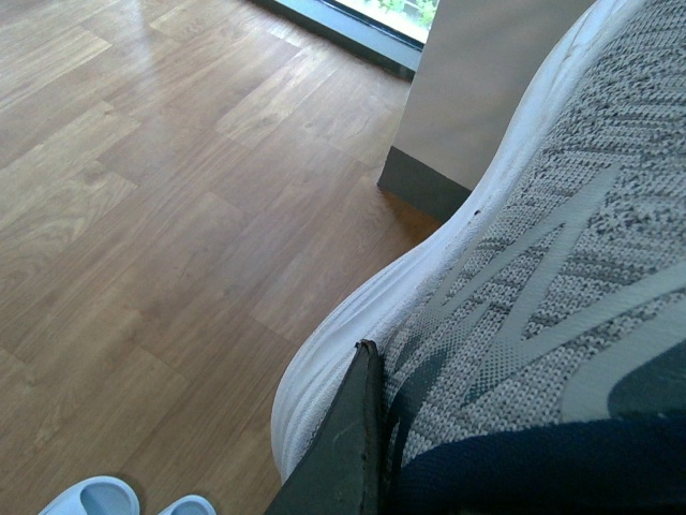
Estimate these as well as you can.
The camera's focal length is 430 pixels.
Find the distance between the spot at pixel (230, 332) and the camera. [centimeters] Roughly 65.4 cm.
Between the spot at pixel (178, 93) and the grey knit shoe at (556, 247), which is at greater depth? Farther: the spot at pixel (178, 93)
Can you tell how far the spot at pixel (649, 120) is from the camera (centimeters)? It's 8.4 cm away.
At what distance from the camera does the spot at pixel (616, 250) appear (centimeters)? Estimated at 6.6 cm.
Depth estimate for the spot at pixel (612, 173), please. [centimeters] Depth: 8.0 cm.
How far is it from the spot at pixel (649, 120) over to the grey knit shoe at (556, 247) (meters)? It's about 0.036 m.
